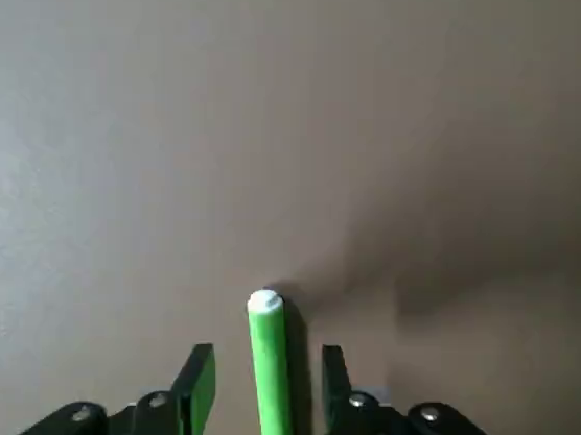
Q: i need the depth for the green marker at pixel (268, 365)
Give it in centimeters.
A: About 17.4 cm.
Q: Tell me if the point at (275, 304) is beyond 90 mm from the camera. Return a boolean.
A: True
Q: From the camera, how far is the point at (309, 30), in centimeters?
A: About 15.2 cm.
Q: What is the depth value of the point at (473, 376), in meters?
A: About 0.185 m.
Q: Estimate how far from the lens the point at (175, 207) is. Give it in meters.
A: About 0.173 m.
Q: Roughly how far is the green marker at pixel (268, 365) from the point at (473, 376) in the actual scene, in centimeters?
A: About 9.5 cm.
